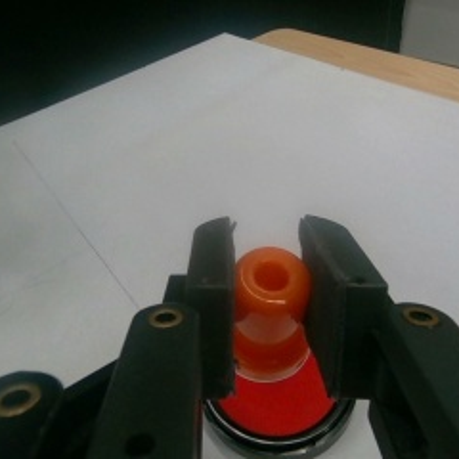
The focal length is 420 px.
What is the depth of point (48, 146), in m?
0.379
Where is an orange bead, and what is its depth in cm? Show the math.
Position in the image: (272, 289)
Opposite edges: (271, 247), (271, 379)
Size in the image = 379 - 247 = 132 px
Physical size ~ 3.2 cm
Depth = focal length * physical size / size in the image = 420 * 3.2 / 132 = 10.2 cm
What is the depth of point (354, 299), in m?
0.074
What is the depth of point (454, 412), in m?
0.050
